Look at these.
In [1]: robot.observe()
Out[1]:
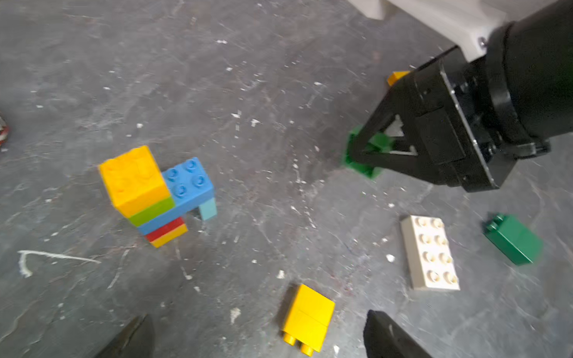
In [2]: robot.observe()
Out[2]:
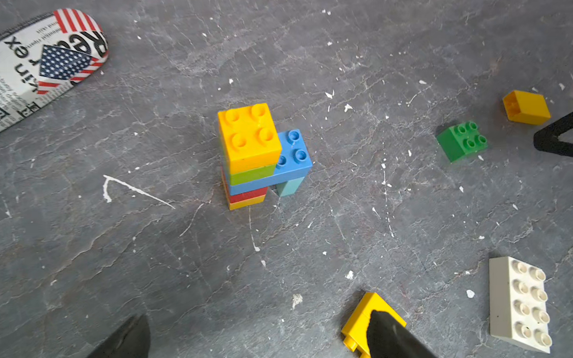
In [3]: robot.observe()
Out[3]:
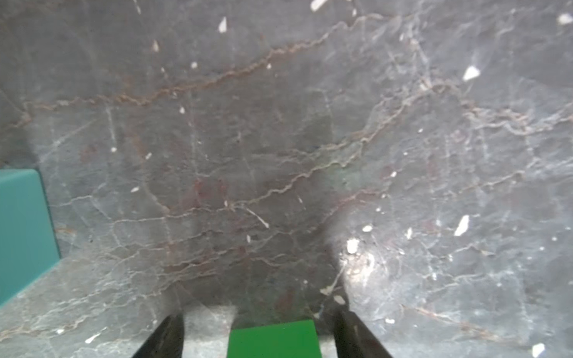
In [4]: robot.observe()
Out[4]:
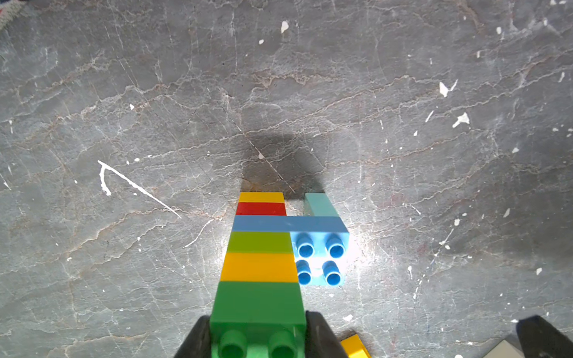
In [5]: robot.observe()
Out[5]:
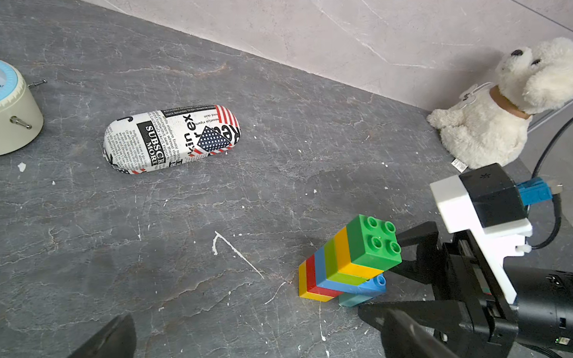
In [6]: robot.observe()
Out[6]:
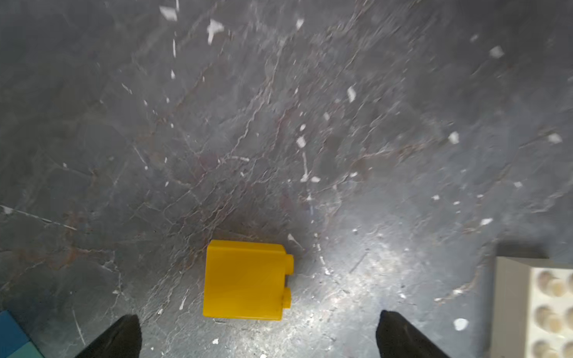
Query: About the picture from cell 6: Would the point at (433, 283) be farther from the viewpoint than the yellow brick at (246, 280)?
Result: Yes.
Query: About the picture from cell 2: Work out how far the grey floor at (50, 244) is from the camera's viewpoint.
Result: 7.3 inches.
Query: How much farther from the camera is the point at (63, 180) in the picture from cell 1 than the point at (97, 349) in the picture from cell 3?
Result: 5.7 inches.
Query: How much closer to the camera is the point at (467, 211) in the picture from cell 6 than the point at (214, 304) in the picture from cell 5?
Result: 3.1 inches.
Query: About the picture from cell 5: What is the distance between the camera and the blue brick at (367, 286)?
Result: 9.8 inches.
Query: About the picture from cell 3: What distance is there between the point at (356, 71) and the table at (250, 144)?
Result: 1.4 inches.
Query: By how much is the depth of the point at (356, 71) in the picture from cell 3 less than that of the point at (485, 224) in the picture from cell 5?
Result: 5.4 inches.
